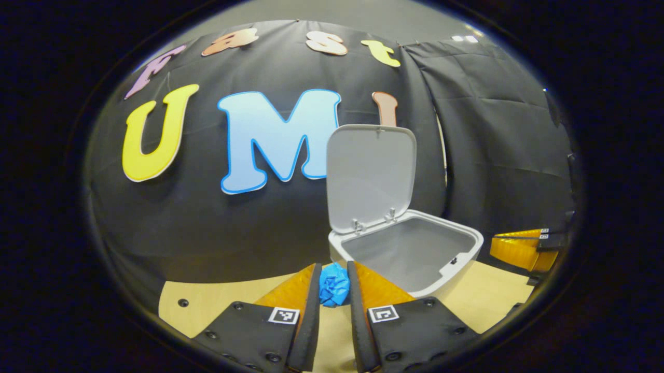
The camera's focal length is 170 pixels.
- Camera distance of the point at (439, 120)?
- 0.65 m
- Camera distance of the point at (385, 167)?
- 0.29 m
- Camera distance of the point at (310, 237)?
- 0.50 m
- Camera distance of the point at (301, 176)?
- 0.46 m
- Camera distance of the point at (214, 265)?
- 0.39 m
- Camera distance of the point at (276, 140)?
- 0.42 m
